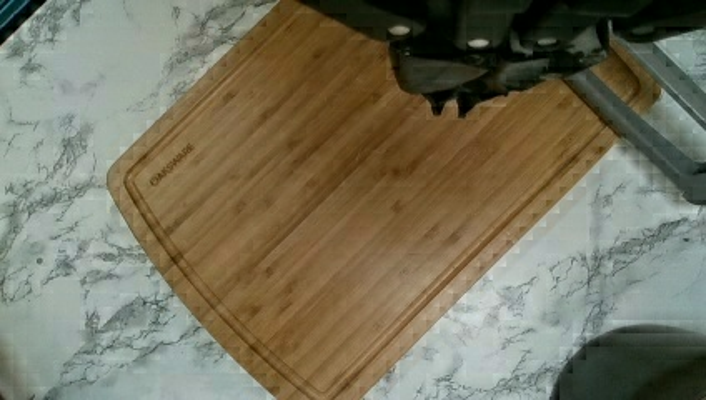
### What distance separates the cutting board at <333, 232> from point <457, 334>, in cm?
13.1 cm.

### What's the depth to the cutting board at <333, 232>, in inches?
16.9 in.

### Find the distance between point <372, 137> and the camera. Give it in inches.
17.3 in.

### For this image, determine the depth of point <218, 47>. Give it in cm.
48.1 cm.

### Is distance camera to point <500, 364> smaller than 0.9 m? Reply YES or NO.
YES.

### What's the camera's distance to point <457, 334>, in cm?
42.3 cm.

